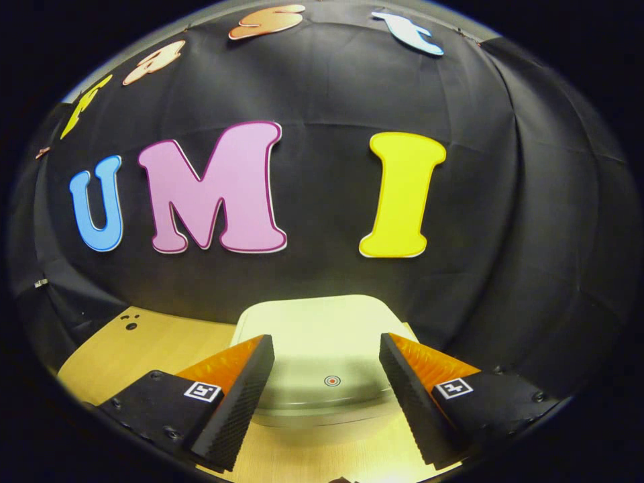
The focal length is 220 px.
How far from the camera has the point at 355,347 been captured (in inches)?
7.63

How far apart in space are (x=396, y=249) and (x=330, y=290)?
196 mm

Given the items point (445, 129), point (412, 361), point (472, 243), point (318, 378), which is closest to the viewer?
point (412, 361)

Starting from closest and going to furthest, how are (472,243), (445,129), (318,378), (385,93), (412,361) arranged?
(412,361) < (318,378) < (385,93) < (445,129) < (472,243)

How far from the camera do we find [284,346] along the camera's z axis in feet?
0.65

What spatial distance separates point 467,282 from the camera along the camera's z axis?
52.4cm

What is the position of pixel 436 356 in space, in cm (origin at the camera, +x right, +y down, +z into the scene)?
(6.7, 7.6, 9.7)

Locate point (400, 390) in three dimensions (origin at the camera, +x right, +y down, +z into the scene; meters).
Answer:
(0.043, 0.091, 0.084)

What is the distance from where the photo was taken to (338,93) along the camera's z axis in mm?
327

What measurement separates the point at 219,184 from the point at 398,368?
0.44m

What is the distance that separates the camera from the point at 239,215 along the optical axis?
0.42 m

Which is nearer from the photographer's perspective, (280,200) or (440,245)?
(280,200)

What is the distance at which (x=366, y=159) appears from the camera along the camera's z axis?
384mm

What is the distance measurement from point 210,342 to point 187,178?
53.3cm

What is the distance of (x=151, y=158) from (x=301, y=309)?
1.593 feet

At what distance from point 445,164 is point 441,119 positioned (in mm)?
122

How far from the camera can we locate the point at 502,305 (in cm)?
43.9

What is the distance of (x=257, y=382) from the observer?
0.314ft

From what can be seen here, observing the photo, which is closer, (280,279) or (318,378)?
(318,378)

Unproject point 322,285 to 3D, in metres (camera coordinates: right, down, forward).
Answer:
(0.001, 0.121, 0.517)

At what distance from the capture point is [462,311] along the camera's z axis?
562 millimetres

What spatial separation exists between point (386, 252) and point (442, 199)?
0.19 metres

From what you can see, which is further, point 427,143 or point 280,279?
point 280,279
